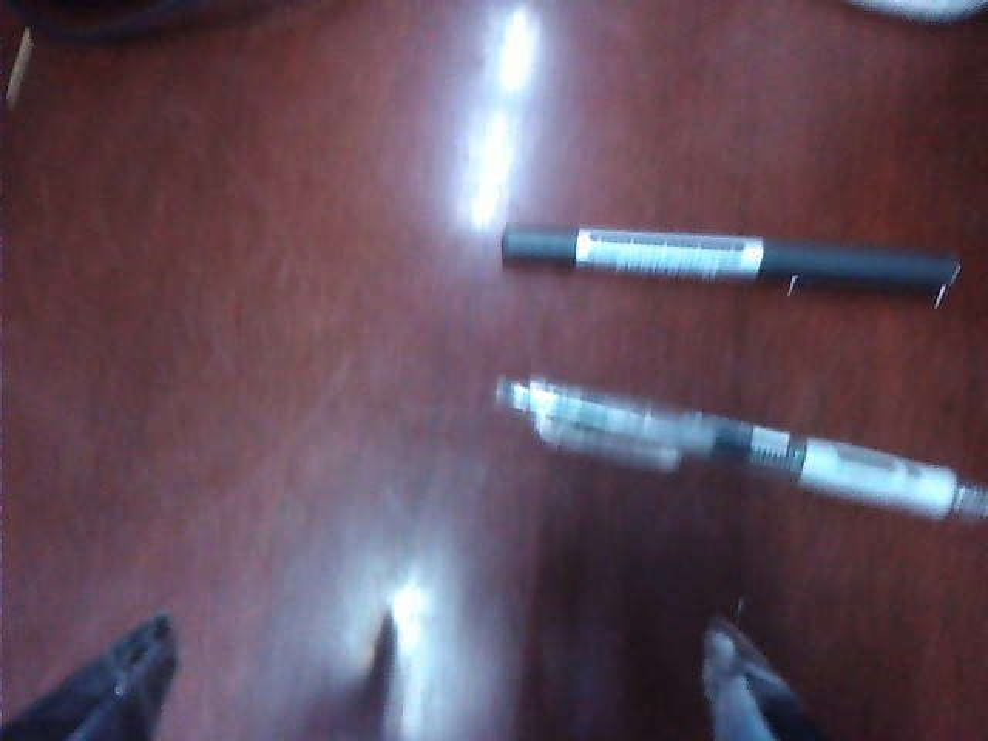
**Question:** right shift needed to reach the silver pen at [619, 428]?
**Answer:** yes

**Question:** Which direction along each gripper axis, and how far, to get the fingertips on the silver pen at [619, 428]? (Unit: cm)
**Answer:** right by 4.1, then down by 3.3, then forward by 10.4

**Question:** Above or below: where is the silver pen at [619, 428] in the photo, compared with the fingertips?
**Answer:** above

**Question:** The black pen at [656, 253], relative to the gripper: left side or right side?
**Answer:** right

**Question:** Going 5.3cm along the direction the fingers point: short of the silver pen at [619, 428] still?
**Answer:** yes

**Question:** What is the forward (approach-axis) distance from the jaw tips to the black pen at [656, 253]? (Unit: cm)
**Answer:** 14.3

